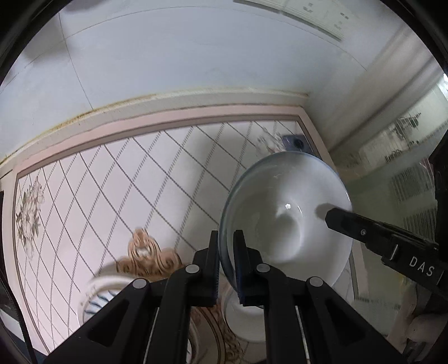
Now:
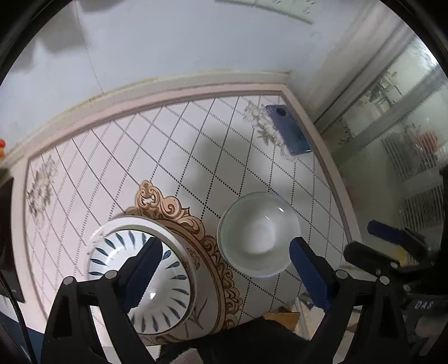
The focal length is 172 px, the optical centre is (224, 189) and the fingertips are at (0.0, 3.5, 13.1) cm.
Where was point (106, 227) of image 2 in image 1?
[98, 280]
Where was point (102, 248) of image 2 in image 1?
[96, 303]
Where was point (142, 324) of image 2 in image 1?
out of view
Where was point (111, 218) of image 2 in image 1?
[103, 268]
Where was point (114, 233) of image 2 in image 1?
[107, 291]
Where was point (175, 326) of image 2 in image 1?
out of view
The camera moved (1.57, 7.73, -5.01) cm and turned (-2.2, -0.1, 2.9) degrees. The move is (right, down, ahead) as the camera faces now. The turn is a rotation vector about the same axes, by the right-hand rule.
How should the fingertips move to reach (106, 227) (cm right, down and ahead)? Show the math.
In image 1: (98, 280)
Lens distortion: too large to triangulate
Depth by eye ≈ 23.0 cm
Right of the camera ≈ -19.4 cm
Down from the camera ≈ 6.3 cm
From the fingertips = (right, down, depth) − fingertips = (-19.4, 6.3, 23.0) − (0.0, 3.5, 13.1) = (-19.4, 2.8, 9.9) cm
Between the fingers? no
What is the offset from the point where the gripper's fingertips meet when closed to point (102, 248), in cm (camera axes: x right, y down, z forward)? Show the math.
In image 1: (96, 303)
Lens distortion: too large to triangulate
Depth by eye ≈ 22.3 cm
Right of the camera ≈ -20.4 cm
Down from the camera ≈ 10.0 cm
From the fingertips = (right, down, depth) − fingertips = (-20.4, 10.0, 22.3) − (0.0, 3.5, 13.1) = (-20.4, 6.5, 9.2) cm
Between the fingers? no
